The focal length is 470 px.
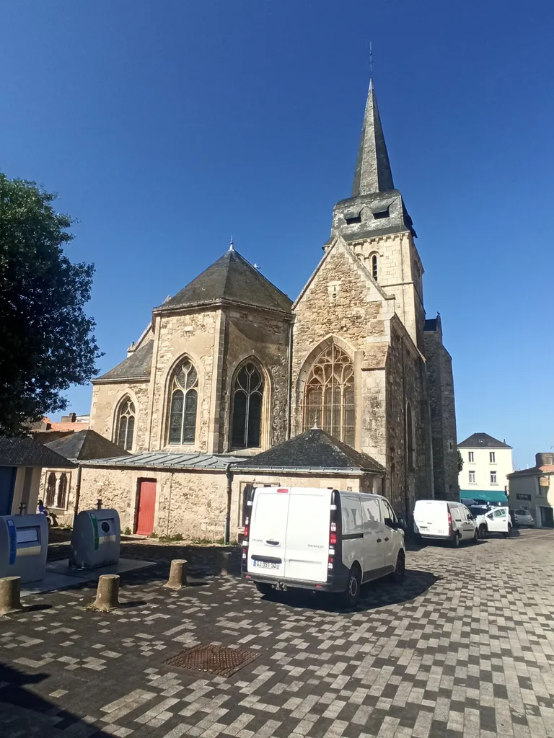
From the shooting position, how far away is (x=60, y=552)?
1303cm

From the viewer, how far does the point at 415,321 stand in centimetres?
2836

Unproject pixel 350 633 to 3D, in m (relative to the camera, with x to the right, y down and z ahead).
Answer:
(1.06, 3.81, 6.72)

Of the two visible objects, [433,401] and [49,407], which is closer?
[49,407]

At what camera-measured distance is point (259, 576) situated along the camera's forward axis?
8.20m

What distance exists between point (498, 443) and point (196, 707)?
6260cm

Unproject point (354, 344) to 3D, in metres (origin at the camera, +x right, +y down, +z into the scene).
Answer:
(3.19, -1.03, 19.27)

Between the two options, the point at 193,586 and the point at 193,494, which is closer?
the point at 193,586

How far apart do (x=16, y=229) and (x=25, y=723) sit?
9480 mm

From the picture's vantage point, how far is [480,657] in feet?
19.4

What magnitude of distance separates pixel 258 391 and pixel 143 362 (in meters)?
7.74

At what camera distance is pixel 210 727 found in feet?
13.1

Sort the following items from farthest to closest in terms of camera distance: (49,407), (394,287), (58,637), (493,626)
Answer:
(394,287)
(49,407)
(493,626)
(58,637)

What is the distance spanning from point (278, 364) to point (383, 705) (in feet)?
53.0

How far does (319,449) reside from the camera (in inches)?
606

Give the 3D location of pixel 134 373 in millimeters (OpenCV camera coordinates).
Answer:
(-7149, 235, 23469)

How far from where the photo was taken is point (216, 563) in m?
12.0

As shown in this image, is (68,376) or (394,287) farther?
(394,287)

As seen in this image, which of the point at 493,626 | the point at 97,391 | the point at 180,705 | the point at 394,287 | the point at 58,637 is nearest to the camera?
the point at 180,705

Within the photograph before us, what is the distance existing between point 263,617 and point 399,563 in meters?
4.41

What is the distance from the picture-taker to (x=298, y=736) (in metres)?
3.89

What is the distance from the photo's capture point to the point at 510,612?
27.4ft

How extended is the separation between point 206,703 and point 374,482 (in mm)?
11587
